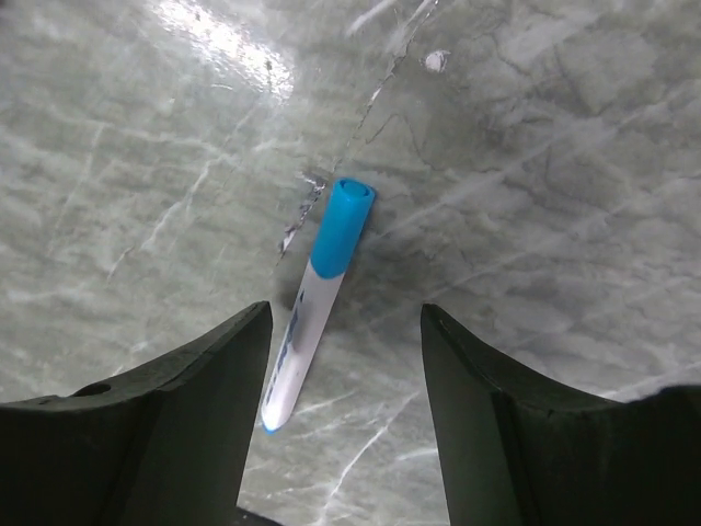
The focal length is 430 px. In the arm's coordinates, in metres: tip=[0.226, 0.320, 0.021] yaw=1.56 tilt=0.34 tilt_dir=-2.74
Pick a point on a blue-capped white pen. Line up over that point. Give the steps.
Blue-capped white pen: at (310, 301)
Spot straight below the gripper: (347, 300)
Error right in the image ≈ -0.011 m
Error up in the image ≈ 0.004 m
Image right, in the arm's axes = (cos(yaw), sin(yaw)) = (cos(1.56), sin(1.56)) = (0.011, 1.000)
Image up, in the arm's axes = (-sin(yaw), cos(yaw)) = (-1.000, 0.011)
Move = error right × image right + error up × image up = -0.011 × (0.011, 1.000) + 0.004 × (-1.000, 0.011) = (-0.004, -0.011) m
New position = tip + move = (0.226, 0.320) + (-0.004, -0.011) = (0.222, 0.309) m
Length of the move = √((-0.004)² + (-0.011)²) = 0.012 m
Lined up already (within 0.02 m)? 0.012 < 0.02, so yes
